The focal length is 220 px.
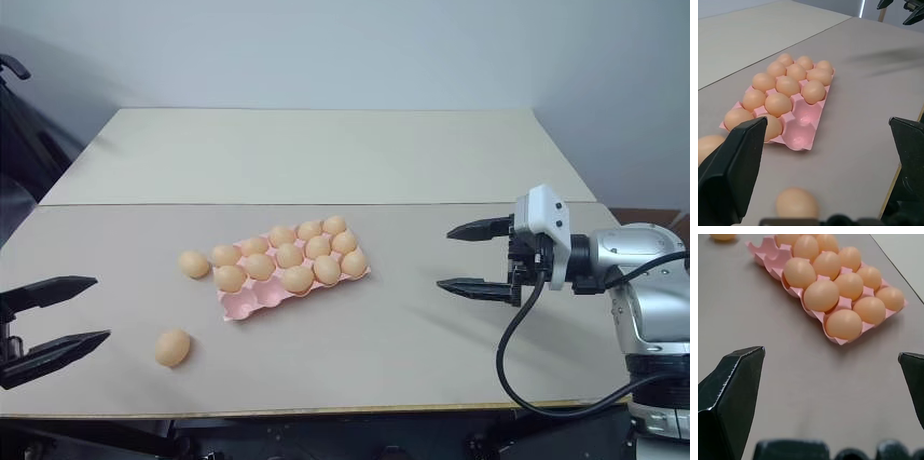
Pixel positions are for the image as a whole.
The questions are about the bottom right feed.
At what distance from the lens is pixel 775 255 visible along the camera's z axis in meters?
0.340

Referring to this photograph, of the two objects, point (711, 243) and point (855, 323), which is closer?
point (855, 323)

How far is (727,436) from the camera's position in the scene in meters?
0.063

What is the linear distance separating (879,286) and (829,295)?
0.093m

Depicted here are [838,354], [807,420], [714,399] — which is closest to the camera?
[714,399]

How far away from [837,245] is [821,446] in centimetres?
35.7

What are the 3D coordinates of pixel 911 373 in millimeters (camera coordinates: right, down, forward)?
(43, 11, 91)

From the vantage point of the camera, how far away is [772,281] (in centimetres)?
33.7

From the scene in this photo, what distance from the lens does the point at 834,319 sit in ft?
0.850

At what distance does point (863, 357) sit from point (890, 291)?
10.2cm

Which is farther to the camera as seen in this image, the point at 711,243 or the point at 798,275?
the point at 711,243

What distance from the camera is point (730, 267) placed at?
339 millimetres

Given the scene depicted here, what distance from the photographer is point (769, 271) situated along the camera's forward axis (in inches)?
12.52

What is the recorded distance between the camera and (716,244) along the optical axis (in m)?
0.368

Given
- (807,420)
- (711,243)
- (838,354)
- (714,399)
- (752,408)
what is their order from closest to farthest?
1. (714,399)
2. (752,408)
3. (807,420)
4. (838,354)
5. (711,243)

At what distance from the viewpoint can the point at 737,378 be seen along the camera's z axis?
0.069 m

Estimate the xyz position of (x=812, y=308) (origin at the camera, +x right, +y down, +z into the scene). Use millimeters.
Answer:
(2, -48, 271)

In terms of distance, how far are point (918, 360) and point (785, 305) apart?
248mm

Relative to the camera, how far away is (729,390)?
0.064 metres

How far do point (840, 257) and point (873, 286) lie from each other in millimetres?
70

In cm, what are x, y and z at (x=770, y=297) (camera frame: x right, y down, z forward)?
(-5.8, -7.1, 31.6)

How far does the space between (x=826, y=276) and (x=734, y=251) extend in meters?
0.169
